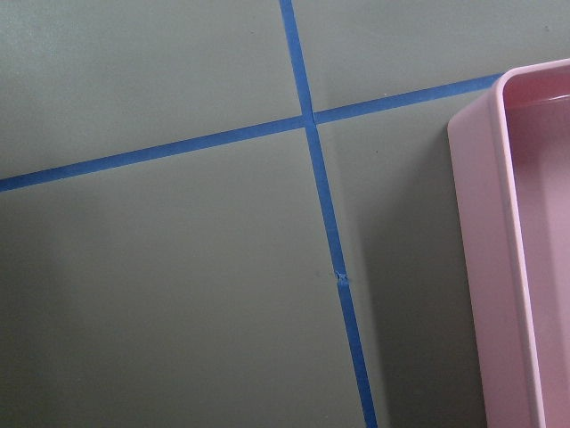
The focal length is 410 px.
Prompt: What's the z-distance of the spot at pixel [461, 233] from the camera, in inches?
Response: 13.9in.

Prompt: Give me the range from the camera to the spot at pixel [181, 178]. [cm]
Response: 35.2cm.

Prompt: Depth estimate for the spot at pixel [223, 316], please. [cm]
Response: 36.0cm.

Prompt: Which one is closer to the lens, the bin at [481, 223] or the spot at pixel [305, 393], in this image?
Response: The bin at [481, 223].

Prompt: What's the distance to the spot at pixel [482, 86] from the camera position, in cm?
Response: 34.5cm.

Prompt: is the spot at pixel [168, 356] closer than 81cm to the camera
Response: Yes.

